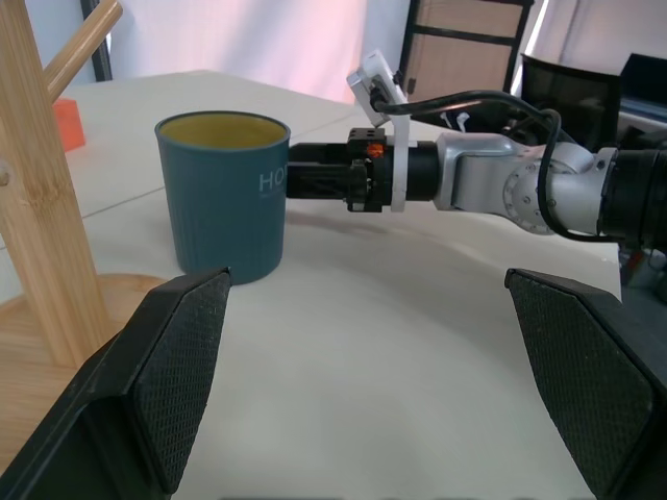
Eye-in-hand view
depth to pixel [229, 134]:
0.272 m.
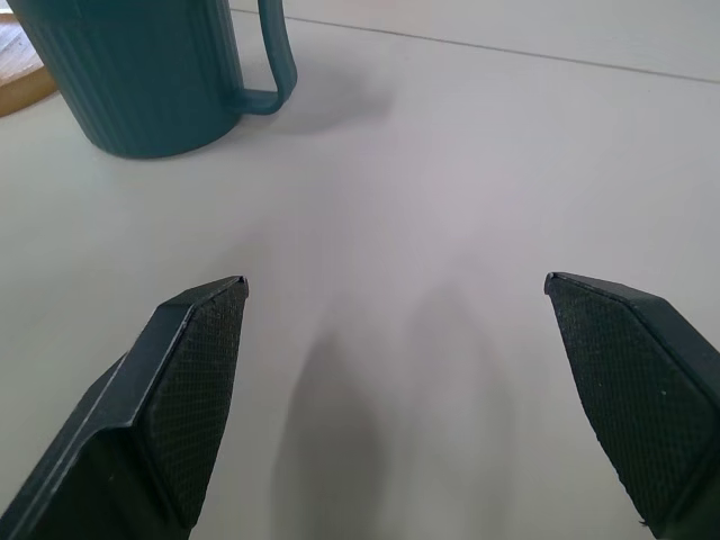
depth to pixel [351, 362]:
0.138 m.
